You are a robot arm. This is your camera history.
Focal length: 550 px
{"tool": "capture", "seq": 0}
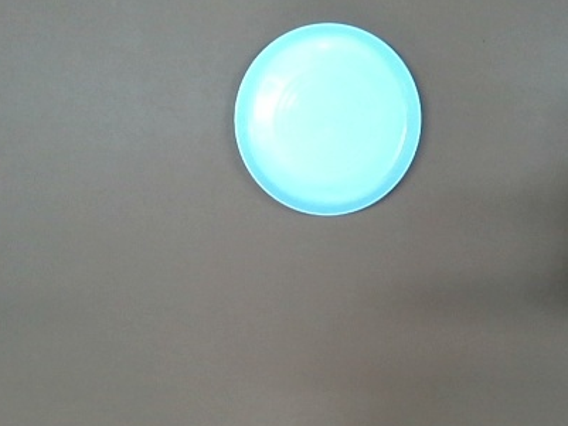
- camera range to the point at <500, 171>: 55 cm
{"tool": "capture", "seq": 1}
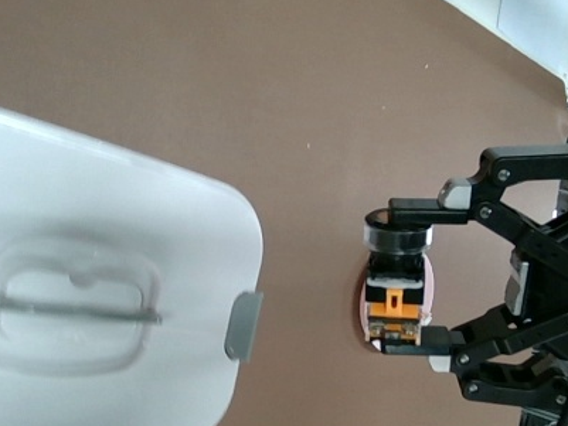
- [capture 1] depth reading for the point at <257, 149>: 68 cm
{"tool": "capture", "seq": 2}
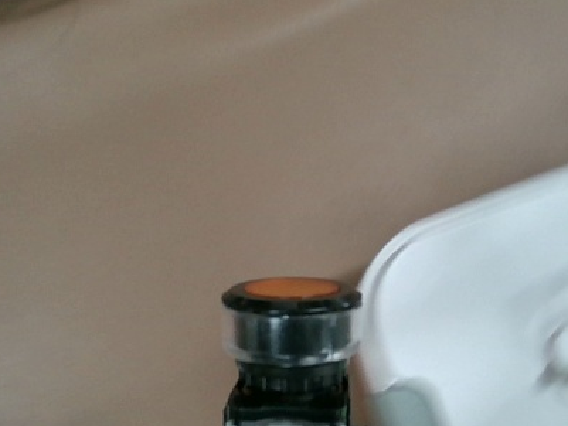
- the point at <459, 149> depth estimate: 50 cm
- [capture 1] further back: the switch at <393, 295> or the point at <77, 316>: the point at <77, 316>
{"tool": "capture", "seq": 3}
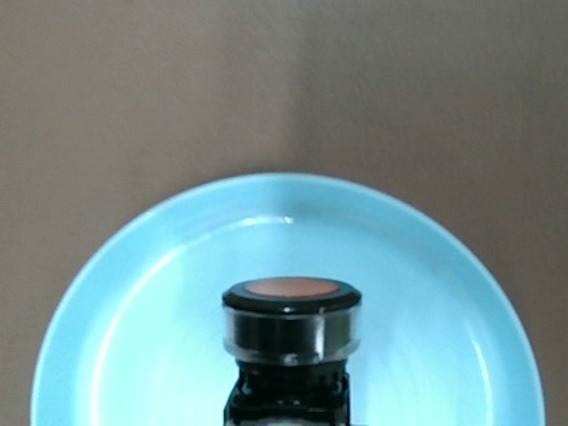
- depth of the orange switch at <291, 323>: 12 cm
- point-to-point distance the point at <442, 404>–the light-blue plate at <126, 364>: 12 cm
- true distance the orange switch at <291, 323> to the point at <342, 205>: 9 cm
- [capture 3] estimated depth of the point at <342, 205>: 20 cm
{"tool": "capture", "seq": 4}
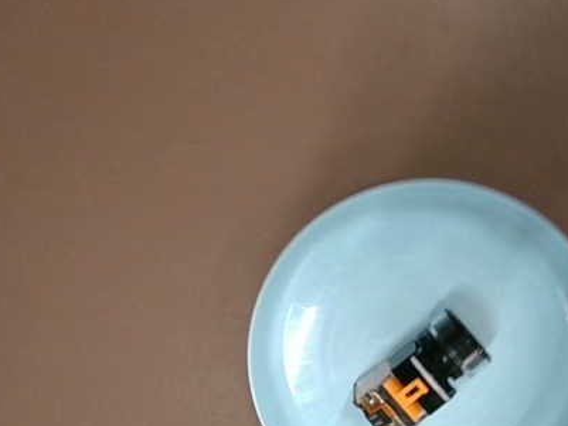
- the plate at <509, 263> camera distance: 27 cm
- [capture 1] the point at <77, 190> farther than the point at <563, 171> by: 13 cm
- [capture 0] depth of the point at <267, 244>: 60 cm
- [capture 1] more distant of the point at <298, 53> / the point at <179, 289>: the point at <298, 53>
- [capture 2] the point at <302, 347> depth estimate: 12 cm
